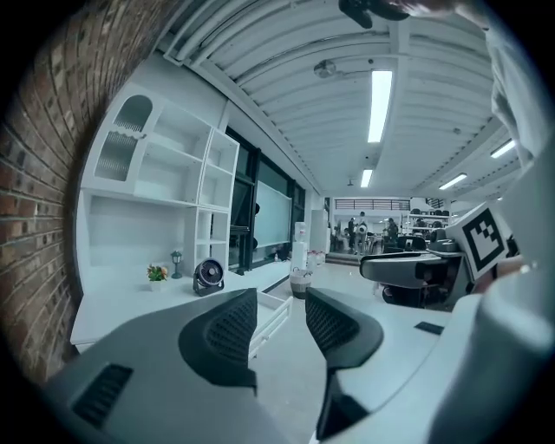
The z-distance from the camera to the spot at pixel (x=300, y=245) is 2.91 m.
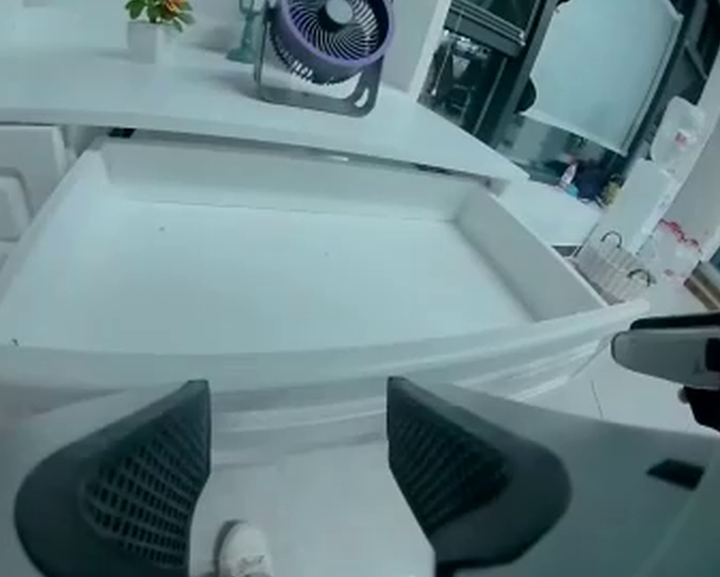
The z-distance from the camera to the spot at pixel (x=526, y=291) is 0.44 m.
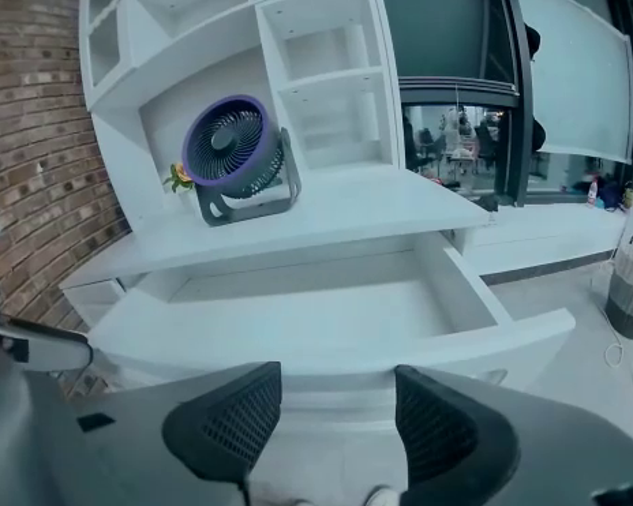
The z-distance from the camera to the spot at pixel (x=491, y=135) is 0.97 m.
